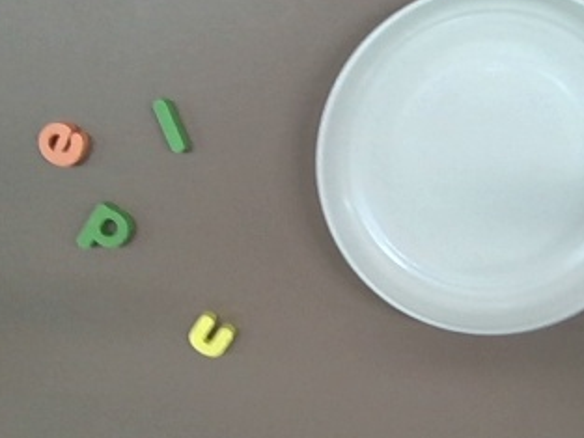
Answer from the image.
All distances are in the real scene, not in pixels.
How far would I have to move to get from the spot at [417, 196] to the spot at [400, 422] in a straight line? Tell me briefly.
~15.3 centimeters
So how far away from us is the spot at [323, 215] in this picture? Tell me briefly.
About 43.9 centimeters.
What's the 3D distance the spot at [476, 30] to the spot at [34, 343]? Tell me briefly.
I'd say 34.0 centimeters.
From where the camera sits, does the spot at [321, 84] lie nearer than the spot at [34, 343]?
Yes
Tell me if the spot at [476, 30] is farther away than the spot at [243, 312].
No
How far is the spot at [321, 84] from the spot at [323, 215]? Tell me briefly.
That's roughly 7.7 centimeters.
